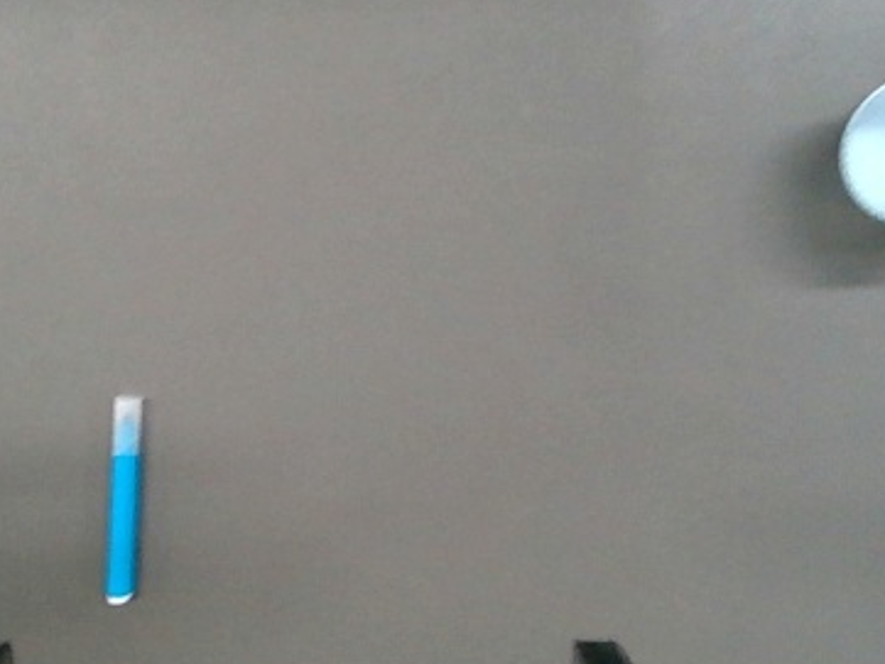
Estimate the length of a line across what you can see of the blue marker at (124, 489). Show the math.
Actual size ≈ 13.2 cm
Opposite edges: (121, 604), (127, 398)
Size in the image = √((127 - 121)² + (604 - 398)²) = 206 px
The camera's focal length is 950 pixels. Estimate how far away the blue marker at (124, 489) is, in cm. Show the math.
Distance from the camera = focal length · actual size / size in the image = 950 · 13.2 / 206 = 60.9 cm
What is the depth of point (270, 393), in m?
0.57
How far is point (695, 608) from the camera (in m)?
0.58
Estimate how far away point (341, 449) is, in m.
0.57
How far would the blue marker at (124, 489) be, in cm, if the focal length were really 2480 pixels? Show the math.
Distance from the camera = focal length · actual size / size in the image = 2480 · 13.2 / 206 = 158.9 cm
